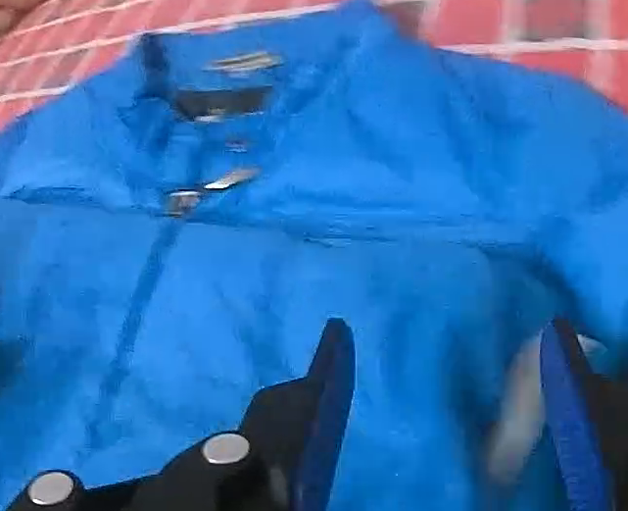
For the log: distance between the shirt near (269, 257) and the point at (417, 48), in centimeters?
I get 13.2 centimeters.
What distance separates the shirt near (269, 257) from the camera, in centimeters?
Close to 21.9 centimeters.
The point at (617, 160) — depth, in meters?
0.205 meters, roughly.
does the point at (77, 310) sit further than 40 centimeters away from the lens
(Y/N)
N
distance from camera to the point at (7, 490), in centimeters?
About 22.1 centimeters.
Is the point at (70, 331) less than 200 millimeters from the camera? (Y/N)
N
